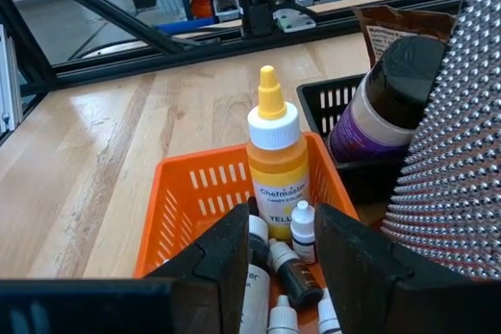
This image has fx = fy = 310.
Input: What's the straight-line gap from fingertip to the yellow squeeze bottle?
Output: Around 60 mm.
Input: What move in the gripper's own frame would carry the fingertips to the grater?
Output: 64 mm right, 3 mm up, 4 mm back.
